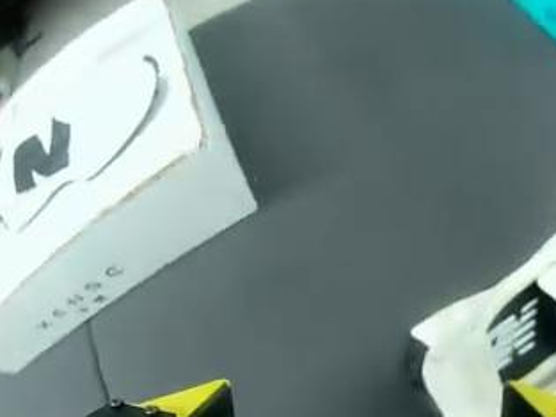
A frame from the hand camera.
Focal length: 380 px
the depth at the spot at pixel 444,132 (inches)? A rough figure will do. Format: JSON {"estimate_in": 12}
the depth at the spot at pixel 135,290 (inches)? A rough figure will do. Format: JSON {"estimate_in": 13}
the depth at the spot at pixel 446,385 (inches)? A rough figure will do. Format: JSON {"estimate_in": 6}
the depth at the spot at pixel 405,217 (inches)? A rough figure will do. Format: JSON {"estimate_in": 11}
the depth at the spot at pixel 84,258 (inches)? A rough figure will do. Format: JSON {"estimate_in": 11}
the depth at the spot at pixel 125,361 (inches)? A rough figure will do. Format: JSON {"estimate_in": 12}
